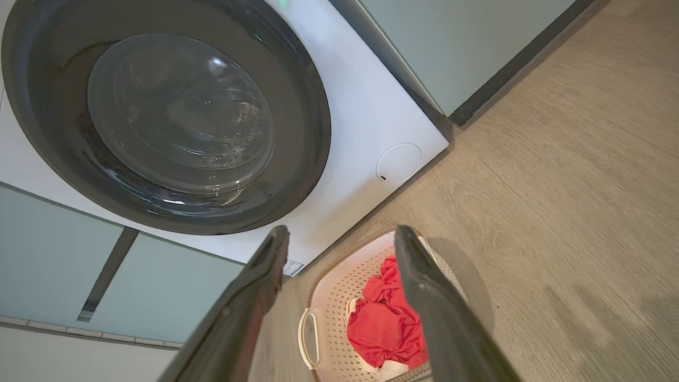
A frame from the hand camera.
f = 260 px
Query: If you measured from the camera, how much farther would the spot at pixel <189, 279> be than the spot at pixel <456, 327>, in centimetres? Number only.
Result: 68.2
Query: Please estimate how far the spot at pixel <189, 279> lies from the spot at pixel <163, 189>. (in centimetres) Number only.
Result: 34.2
Query: is the camera less than 23 cm away from the spot at pixel <542, 279>
Result: No.
Query: please estimate depth for the spot at pixel <394, 288>
(in centimetres) Number only.
Result: 49.6
Query: farther from camera: the spot at pixel <163, 189> than the spot at pixel <529, 355>?
Result: Yes.
